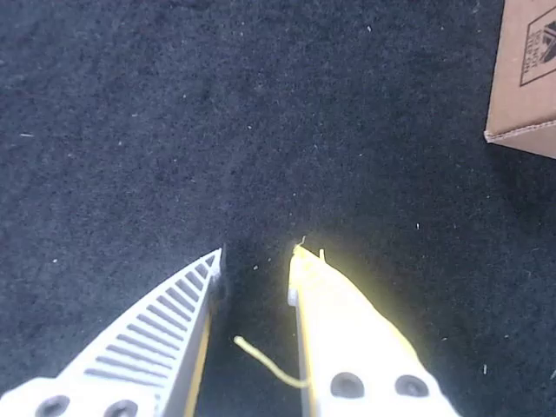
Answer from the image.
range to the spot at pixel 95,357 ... 78mm.
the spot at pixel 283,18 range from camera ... 144mm.
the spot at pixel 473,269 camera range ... 148mm.
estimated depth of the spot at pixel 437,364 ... 144mm.
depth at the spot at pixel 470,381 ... 145mm.
